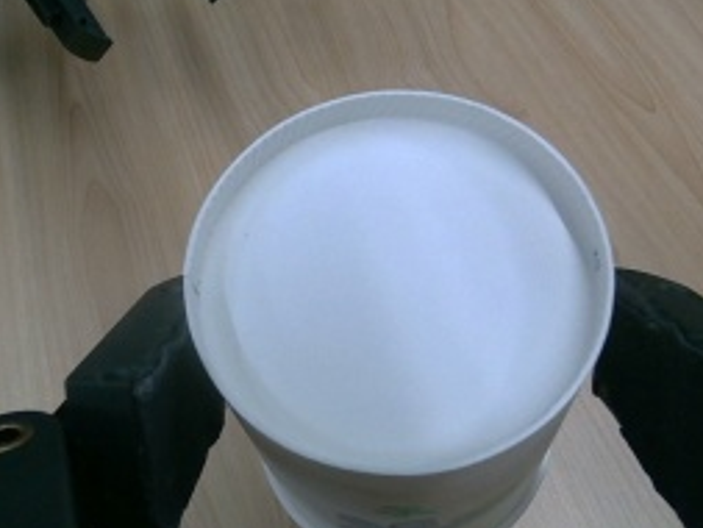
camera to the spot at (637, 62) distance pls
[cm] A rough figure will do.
32

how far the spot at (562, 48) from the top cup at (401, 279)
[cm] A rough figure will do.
30

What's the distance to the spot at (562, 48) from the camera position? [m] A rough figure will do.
0.33

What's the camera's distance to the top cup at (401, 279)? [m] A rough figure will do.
0.09

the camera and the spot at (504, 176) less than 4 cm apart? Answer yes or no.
no

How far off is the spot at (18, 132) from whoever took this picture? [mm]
349

